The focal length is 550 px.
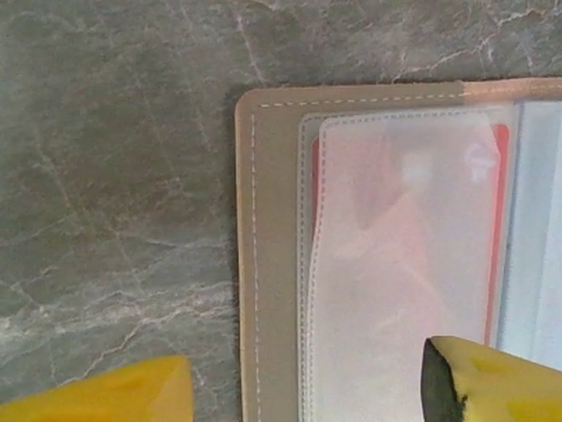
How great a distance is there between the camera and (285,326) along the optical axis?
0.470 ft

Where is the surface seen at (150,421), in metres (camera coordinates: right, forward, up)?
(-0.017, 0.075, -0.028)

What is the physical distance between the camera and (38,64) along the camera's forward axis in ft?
0.366

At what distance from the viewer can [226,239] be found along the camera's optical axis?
136 mm

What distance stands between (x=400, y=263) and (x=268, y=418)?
56mm

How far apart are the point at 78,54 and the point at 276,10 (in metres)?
0.045

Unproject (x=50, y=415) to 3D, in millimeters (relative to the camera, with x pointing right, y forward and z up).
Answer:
(-30, 75, -27)

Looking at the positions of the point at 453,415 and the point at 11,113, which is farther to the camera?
the point at 11,113

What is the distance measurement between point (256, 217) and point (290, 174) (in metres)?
0.013

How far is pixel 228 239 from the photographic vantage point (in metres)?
0.136

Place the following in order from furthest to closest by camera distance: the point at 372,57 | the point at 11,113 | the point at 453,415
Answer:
the point at 372,57
the point at 11,113
the point at 453,415

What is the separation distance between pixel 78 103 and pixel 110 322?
2.05 inches

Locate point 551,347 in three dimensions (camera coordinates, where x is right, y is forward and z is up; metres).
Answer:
(0.083, 0.167, -0.042)

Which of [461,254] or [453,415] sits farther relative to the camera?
[461,254]

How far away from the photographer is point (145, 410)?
7.3 centimetres

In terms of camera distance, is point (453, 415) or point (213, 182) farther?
point (213, 182)

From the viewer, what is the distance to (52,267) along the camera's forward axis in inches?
4.92

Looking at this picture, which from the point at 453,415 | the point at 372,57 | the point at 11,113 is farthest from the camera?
the point at 372,57

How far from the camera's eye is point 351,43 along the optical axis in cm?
13.0

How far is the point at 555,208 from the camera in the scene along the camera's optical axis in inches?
5.93

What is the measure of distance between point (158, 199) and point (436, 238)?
0.071 meters

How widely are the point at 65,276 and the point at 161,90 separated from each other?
47mm

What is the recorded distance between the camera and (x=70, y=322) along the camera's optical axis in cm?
13.0
